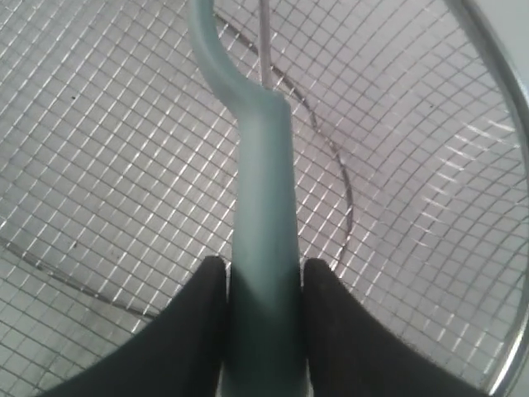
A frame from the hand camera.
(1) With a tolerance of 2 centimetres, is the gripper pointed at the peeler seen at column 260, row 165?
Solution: No.
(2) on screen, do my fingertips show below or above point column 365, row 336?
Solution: Above.
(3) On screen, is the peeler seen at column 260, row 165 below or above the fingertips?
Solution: Above.
